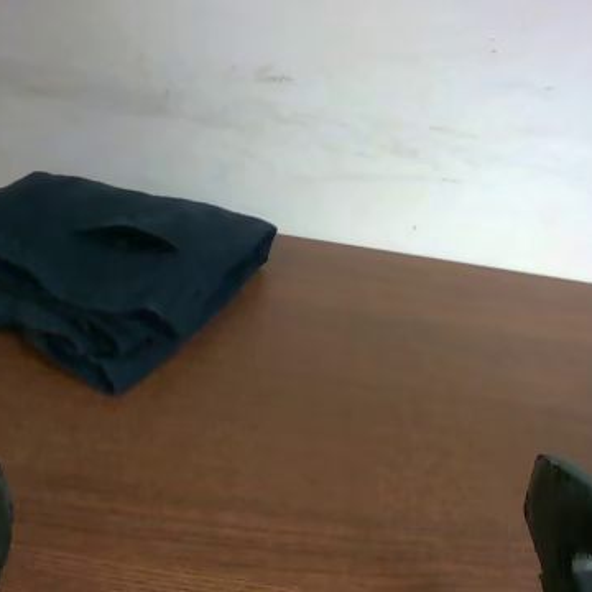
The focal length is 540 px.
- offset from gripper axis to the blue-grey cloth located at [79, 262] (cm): left: 15.6 / down: 9.1
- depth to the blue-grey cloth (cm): 42.9
